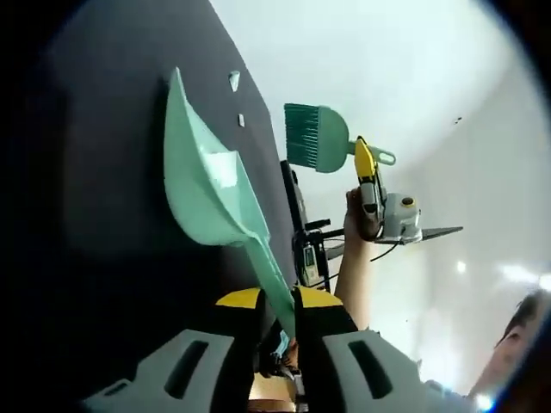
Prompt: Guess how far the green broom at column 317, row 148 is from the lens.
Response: 28.3 cm

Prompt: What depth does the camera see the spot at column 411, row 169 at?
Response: 191.0 cm

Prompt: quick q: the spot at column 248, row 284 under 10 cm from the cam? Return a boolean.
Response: False

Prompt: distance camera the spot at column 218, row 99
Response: 20.6 cm

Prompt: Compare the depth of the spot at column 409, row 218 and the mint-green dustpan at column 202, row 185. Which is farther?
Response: The spot at column 409, row 218

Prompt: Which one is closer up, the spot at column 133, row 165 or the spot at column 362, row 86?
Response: The spot at column 133, row 165

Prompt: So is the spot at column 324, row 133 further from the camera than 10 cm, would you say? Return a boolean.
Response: True

